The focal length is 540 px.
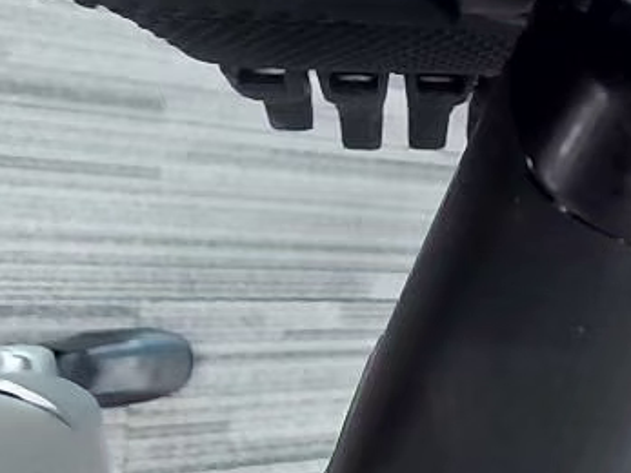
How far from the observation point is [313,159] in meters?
0.650

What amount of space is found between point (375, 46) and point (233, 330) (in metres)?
0.567

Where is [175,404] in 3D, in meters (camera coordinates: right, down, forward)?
(-0.137, 0.171, 0.611)

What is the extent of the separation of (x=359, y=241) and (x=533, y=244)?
1.965 feet

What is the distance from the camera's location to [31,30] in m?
0.628

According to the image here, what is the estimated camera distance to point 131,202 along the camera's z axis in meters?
0.623

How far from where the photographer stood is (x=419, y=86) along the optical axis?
10.9 centimetres

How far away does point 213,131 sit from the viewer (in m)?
0.640

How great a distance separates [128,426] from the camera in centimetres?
60.4

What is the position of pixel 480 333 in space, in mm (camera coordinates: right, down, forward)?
(17, 10, 54)

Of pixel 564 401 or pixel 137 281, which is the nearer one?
pixel 564 401

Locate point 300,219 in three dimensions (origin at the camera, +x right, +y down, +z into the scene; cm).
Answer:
(-1.5, -2.0, 64.2)

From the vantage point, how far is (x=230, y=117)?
643mm

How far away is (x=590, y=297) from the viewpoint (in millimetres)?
48

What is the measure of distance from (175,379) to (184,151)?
237 mm

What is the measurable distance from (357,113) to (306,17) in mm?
61

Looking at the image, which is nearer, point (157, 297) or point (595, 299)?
point (595, 299)

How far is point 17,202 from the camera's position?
611mm

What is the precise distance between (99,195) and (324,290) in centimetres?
24.7

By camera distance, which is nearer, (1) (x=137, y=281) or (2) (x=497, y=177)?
(2) (x=497, y=177)

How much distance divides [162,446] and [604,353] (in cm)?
61.6
